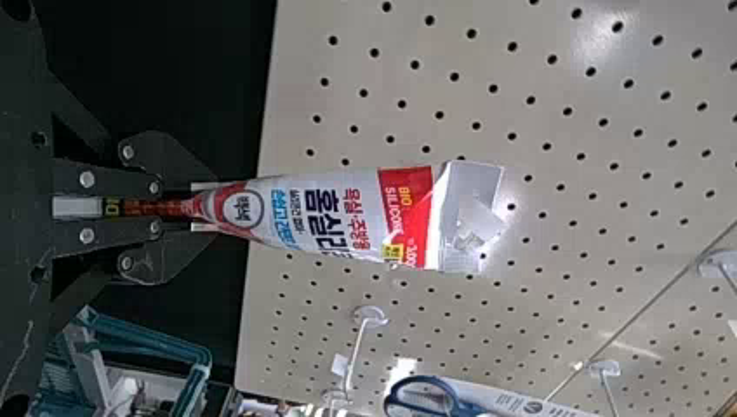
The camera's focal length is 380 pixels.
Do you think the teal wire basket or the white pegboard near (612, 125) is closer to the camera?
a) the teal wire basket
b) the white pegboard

b) the white pegboard

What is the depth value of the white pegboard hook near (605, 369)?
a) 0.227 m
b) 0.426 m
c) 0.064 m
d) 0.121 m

b) 0.426 m

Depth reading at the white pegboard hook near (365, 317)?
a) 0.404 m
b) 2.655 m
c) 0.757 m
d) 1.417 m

a) 0.404 m

